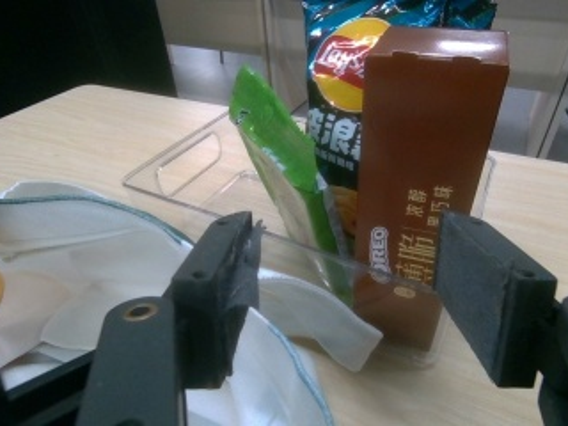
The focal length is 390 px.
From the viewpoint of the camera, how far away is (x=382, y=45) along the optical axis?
0.151m

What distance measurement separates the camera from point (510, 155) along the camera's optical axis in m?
0.439

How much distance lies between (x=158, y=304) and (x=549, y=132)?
169.0 centimetres

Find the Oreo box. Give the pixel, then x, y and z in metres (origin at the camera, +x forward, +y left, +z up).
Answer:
(426, 167), at (0.164, -0.062, 0.020)

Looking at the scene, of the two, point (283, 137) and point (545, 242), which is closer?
point (283, 137)

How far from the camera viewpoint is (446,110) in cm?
14.7

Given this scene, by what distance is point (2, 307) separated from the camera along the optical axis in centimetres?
28.3

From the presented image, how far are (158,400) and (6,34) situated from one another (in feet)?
5.018

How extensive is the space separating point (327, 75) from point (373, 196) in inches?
3.91

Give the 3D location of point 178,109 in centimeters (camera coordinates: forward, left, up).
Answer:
(60.2, 16.0, 15.9)

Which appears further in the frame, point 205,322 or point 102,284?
point 102,284

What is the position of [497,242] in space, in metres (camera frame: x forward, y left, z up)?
(0.079, -0.045, -0.006)

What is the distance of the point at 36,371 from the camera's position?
0.845 feet

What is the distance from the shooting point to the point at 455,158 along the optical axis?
157 millimetres

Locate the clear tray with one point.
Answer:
(201, 164)

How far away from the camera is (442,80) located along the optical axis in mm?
140

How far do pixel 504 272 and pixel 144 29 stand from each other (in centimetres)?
157.5

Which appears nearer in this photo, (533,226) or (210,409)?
(210,409)

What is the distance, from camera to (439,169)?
0.533 feet
